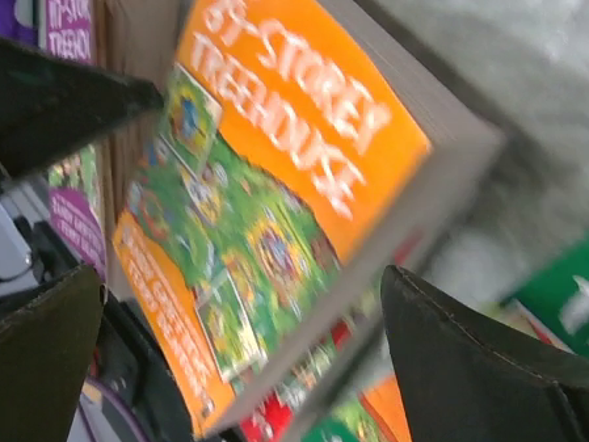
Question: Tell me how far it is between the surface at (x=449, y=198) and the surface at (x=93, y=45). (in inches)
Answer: My estimate is 7.8 inches.

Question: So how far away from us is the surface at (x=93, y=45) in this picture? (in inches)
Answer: 10.2 inches.

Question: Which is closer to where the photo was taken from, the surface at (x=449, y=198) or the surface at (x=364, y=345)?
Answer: It looks like the surface at (x=449, y=198) is nearer.

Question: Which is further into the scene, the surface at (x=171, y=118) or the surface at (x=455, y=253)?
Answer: I think the surface at (x=171, y=118).

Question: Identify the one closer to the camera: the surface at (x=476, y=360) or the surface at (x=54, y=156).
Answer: It's the surface at (x=476, y=360).

